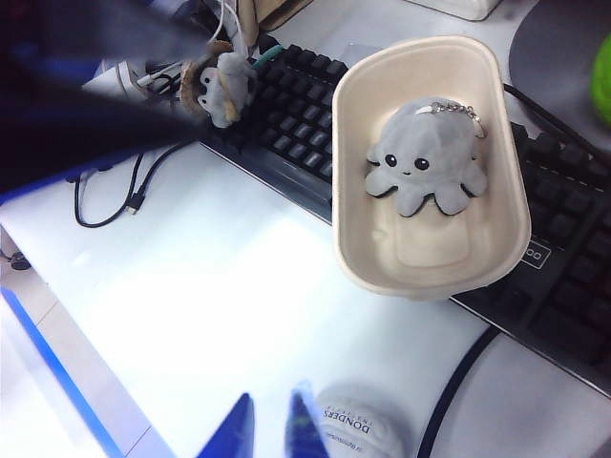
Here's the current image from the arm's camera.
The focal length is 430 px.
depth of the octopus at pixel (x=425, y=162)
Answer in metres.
0.277 metres
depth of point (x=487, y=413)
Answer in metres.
0.284 metres
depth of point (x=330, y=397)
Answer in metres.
0.322 metres
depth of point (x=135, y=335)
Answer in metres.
0.407 metres
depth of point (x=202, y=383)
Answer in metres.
0.363 metres
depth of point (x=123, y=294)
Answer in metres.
0.433 metres
